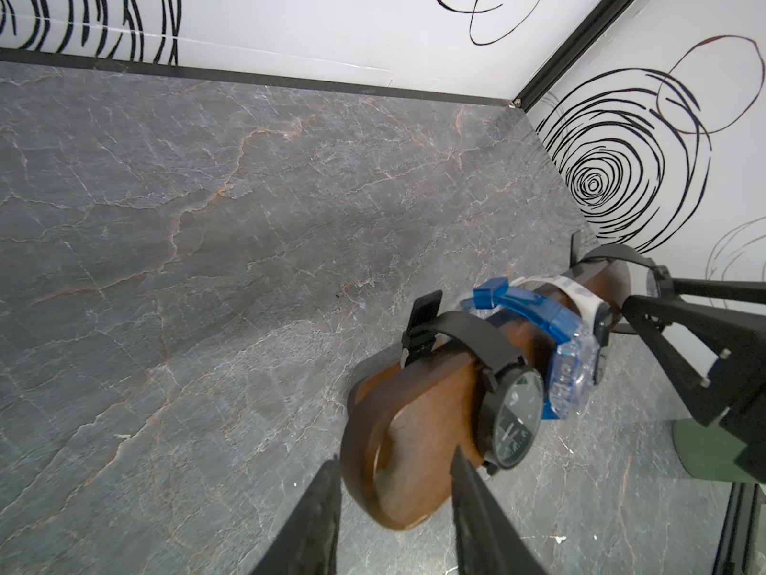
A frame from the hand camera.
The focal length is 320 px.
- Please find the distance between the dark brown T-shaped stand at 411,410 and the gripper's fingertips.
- 0.023m
